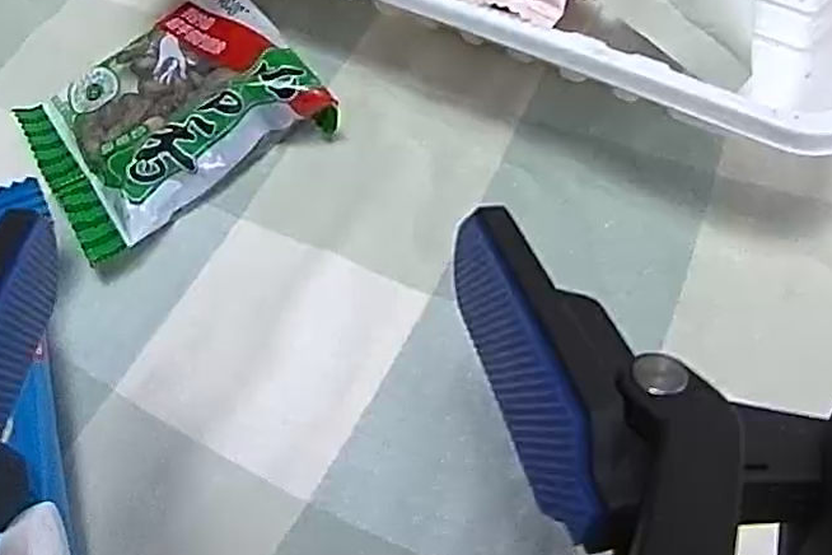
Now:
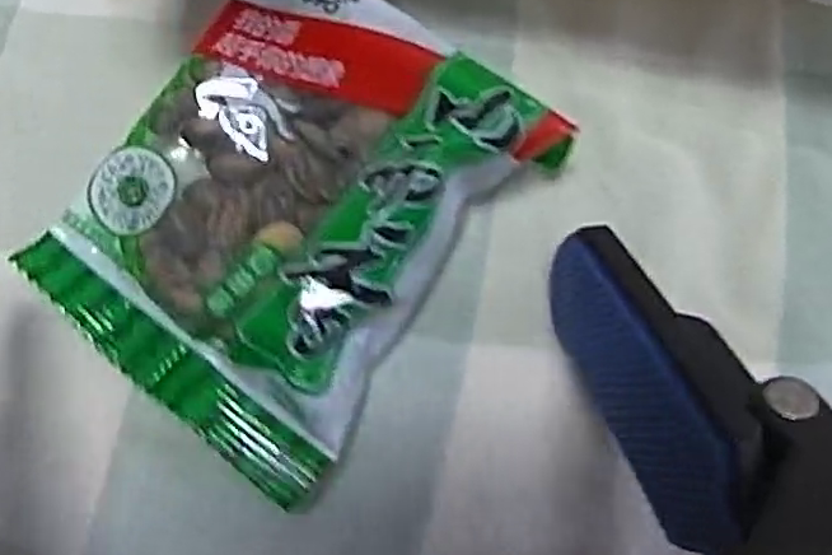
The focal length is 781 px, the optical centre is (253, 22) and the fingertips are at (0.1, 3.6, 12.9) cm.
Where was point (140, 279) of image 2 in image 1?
[76, 135]
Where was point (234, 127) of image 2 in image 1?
[159, 68]
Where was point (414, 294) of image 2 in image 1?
[216, 177]
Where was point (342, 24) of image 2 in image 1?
[235, 23]
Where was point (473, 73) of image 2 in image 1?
[287, 57]
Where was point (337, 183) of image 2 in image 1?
[193, 100]
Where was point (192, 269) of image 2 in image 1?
[103, 132]
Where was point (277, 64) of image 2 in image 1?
[195, 39]
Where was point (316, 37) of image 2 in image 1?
[219, 28]
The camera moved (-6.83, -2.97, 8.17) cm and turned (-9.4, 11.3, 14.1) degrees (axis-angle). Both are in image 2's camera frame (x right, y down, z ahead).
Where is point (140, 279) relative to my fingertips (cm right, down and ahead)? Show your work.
Match in image 1: (76, 135)
Lens distortion: small
Without the rotation = (76, 135) rotated by (9.4, -11.3, -14.1) degrees = (-71, 71)
Disparity in x = -71 - 140 = -211 px
Pixels from centre = -71 - 253 = -324 px
Depth = (focal length * move right - pixels from centre * move ahead) / disparity = (781 * (-6.83) - (-324) * 8.17) / (-211) = (-5334.23 - (-2647.08)) / (-211) = -2687.15 / (-211) = 12.7 cm
Right of the camera ≈ -1.9 cm
Down from the camera ≈ 4.4 cm
Offset = (right, down, depth) - fingertips = (-1.9, 4.4, 12.7) - (0.1, 3.6, 12.9) = (-2.0, 0.8, -0.2) cm
Between the fingers? maybe
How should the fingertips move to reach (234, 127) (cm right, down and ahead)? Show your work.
Match in image 1: (159, 68)
Lens distortion: small
Without the rotation = (159, 68) rotated by (9.4, -11.3, -14.1) degrees = (-3, -18)
Disparity in x = -3 - 234 = -237 px
Pixels from centre = -3 - 253 = -256 px
Depth = (focal length * move right - pixels from centre * move ahead) / disparity = (781 * (-6.83) - (-256) * 8.17) / (-237) = (-5334.23 - (-2091.52)) / (-237) = -3242.71 / (-237) = 13.7 cm
Right of the camera = (x - centre x) * depth / focal length = (234 - 253) * 13.7 / 781 = -0.3 cm
Down from the camera = (y - centre y) * depth / focal length = (127 - 22) * 13.7 / 781 = 1.8 cm
Offset = (right, down, depth) - fingertips = (-0.3, 1.8, 13.7) - (0.1, 3.6, 12.9) = (-0.4, -1.8, 0.8) cm
Between the fingers? maybe
